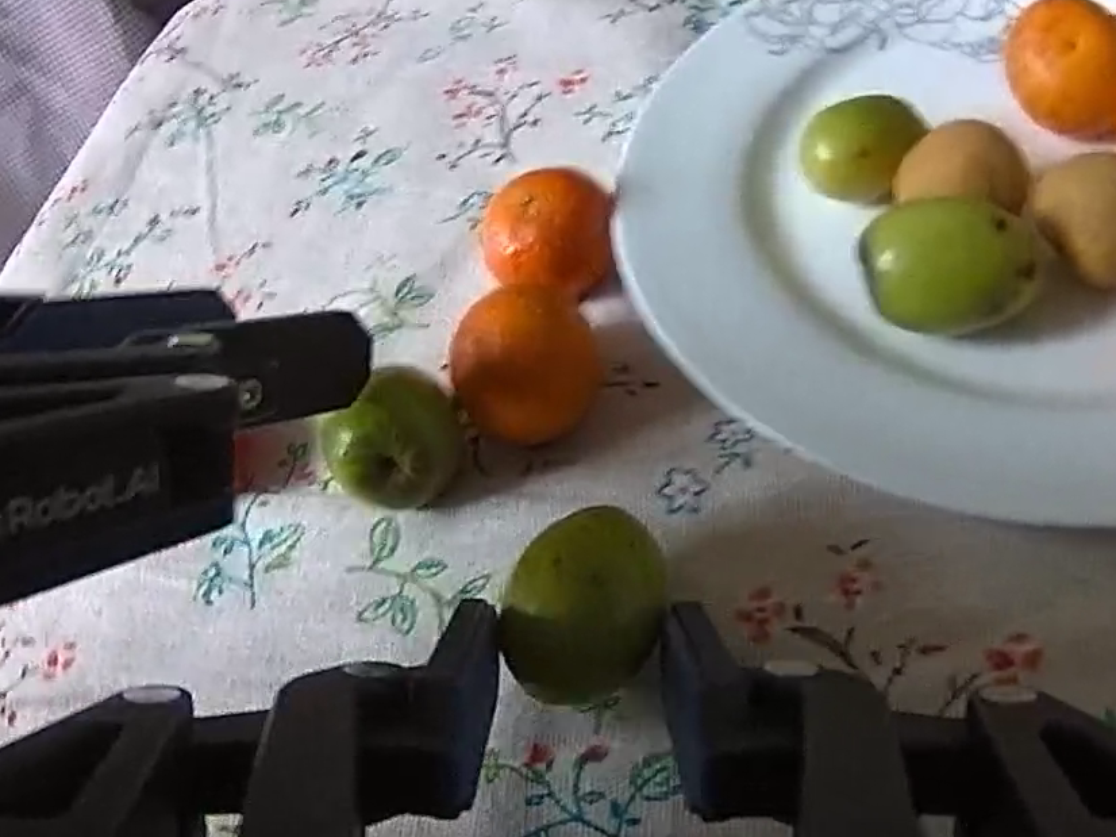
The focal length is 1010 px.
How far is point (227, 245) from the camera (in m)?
0.30
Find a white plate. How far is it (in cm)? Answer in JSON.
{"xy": [1088, 410], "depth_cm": 16.9}
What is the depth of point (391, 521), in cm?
21.1
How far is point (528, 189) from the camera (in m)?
0.23
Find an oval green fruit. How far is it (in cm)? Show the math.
Pixel: (585, 587)
Opposite edges: (557, 704), (609, 506)
Span in the image = sqrt((609 - 557)**2 + (704 - 506)**2) = 205 px
True span ~ 3.0 cm
Depth = focal length * true span / span in the image = 1010 * 3.0 / 205 = 14.8 cm
